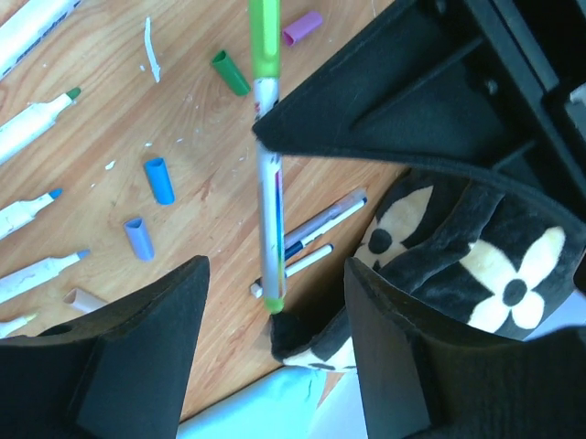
Work out how far the spot at (x=537, y=291) is from the camera's viewpoint. -> Its depth is about 15.0 inches.
How far into the scene is the spot at (x=237, y=362), counting from the camera? -> 15.9 inches or so.
How far into the scene is the spot at (x=341, y=56), counting from the camera? -> It's about 4.7 inches away.
In this picture, how far from the camera is the spot at (x=264, y=78)? -> I'd estimate 5.2 inches.
I want the one farther from the camera, the spot at (x=123, y=356) or the spot at (x=576, y=195). -> The spot at (x=576, y=195) sits farther back.
Is the spot at (x=19, y=112) less than 3.7 inches away from where the picture was taken? -> No.
